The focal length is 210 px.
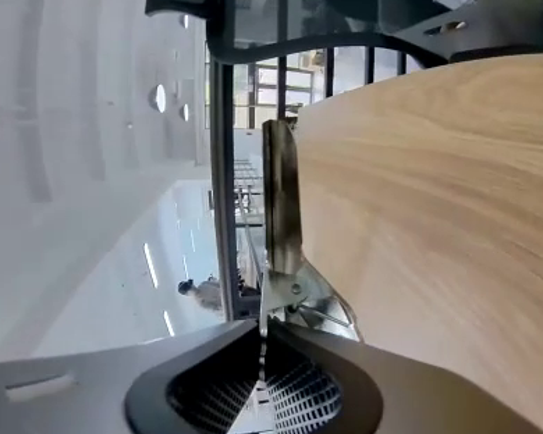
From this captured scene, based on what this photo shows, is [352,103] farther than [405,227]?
Yes

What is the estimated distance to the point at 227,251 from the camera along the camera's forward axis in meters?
0.82

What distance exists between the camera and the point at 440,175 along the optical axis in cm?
19.2

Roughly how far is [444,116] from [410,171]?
0.08m

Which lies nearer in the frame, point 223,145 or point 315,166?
point 315,166

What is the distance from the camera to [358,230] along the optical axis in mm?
355

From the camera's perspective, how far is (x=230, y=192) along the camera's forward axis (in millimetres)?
739

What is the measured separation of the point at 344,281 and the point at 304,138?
1.339 feet

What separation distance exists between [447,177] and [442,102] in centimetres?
8.1

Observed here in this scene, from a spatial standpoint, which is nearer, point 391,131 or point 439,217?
point 439,217

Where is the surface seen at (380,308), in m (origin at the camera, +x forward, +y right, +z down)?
(0.293, 0.171, 0.141)

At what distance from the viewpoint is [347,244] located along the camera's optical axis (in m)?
0.39

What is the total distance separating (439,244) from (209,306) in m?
2.91

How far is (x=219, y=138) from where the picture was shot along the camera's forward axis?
2.152ft

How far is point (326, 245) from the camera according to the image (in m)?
0.49

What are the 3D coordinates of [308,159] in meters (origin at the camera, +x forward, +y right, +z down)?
(0.570, 0.102, -0.160)

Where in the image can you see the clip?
(281,207)

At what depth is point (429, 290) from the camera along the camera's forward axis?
208mm
